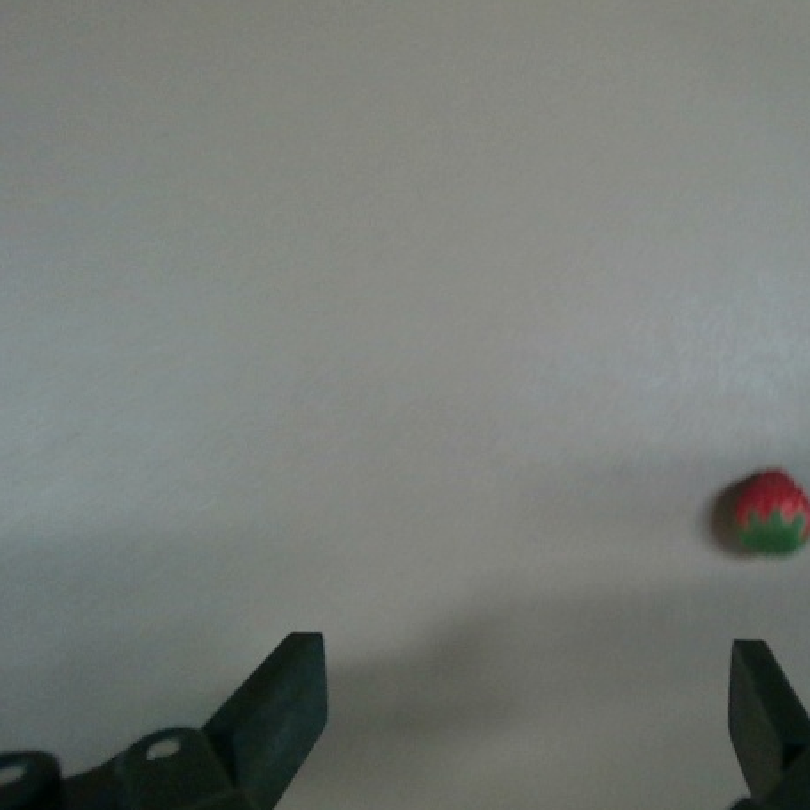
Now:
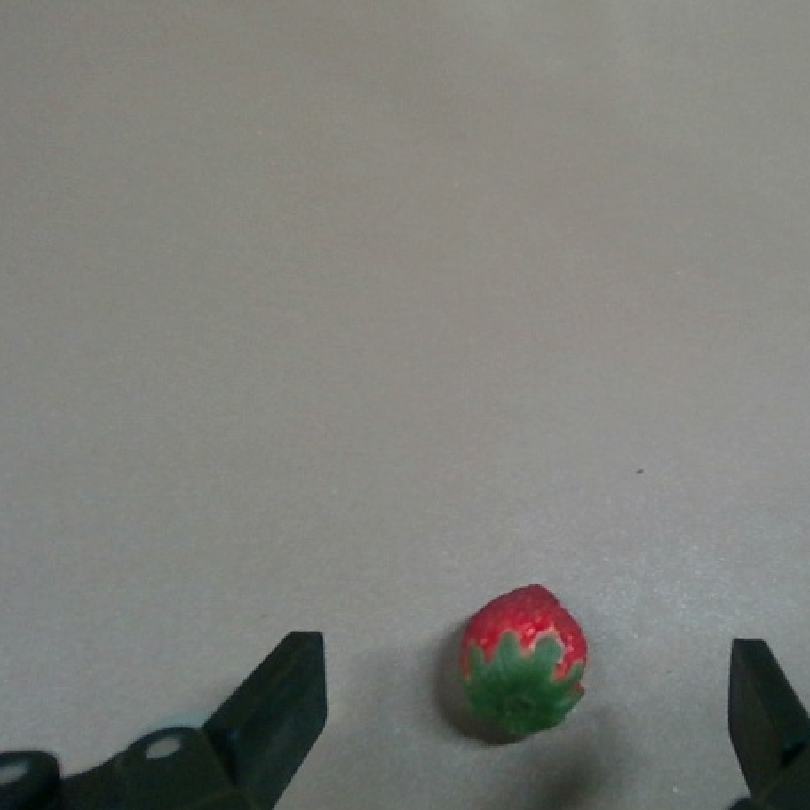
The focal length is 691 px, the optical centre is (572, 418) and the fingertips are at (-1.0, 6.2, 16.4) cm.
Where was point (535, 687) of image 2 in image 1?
[789, 542]
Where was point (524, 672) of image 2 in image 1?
[785, 533]
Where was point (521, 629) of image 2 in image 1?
[784, 507]
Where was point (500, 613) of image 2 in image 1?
[768, 493]
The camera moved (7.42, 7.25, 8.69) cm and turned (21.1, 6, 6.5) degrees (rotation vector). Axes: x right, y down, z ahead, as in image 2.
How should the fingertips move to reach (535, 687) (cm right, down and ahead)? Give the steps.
In image 1: (789, 542)
Lens distortion: small
Without the rotation = (789, 542) rotated by (-21.1, -6, -6.5) degrees = (765, 802)
Shift in x = 765 − 535 = 230 px
Pixels from centre = 765 − 572 = 193 px
Depth = (focal length × move right − pixels from centre × move ahead) ÷ shift = (691 × 7.42 − 193 × 8.69) ÷ 230 = (5127.22 − 1677.17) ÷ 230 = 3450.05 ÷ 230 = 15.0 cm
Right of the camera = (x − centre x) × depth ÷ focal length = (535 − 572) × 15.0 ÷ 691 = -0.8 cm
Down from the camera = (y − centre y) × depth ÷ focal length = (687 − 418) × 15.0 ÷ 691 = 5.8 cm
Offset = (right, down, depth) − fingertips = (-0.8, 5.8, 15.0) − (-1.0, 6.2, 16.4) = (0.2, -0.4, -1.4) cm
Between the fingers? yes
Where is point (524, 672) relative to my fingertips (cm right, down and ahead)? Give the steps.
In image 1: (785, 533)
Lens distortion: small
Without the rotation = (785, 533) rotated by (-21.1, -6, -6.5) degrees = (759, 792)
Shift in x = 759 − 524 = 235 px
Pixels from centre = 759 − 572 = 187 px
Depth = (focal length × move right − pixels from centre × move ahead) ÷ shift = (691 × 7.42 − 187 × 8.69) ÷ 235 = (5127.22 − 1625.03) ÷ 235 = 3502.19 ÷ 235 = 14.9 cm
Right of the camera = (x − centre x) × depth ÷ focal length = (524 − 572) × 14.9 ÷ 691 = -1.0 cm
Down from the camera = (y − centre y) × depth ÷ focal length = (672 − 418) × 14.9 ÷ 691 = 5.5 cm
Offset = (right, down, depth) − fingertips = (-1.0, 5.5, 14.9) − (-1.0, 6.2, 16.4) = (0.0, -0.7, -1.5) cm
Between the fingers? yes
